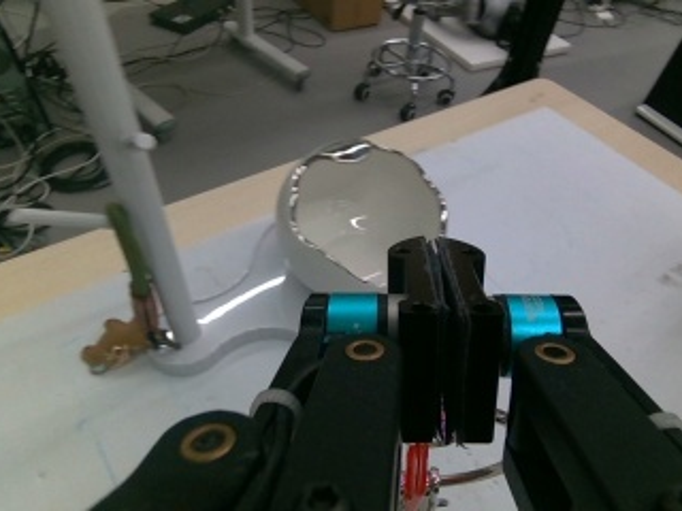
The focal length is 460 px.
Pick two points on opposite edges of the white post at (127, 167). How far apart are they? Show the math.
Real size ≈ 2.0 cm
Edges: (108, 175), (148, 160)
Size in the image = sqrt((148 - 108)^2 + (175 - 160)^2) = 43 px
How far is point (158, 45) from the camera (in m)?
1.881
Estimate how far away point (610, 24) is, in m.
2.746
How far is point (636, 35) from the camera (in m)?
2.703
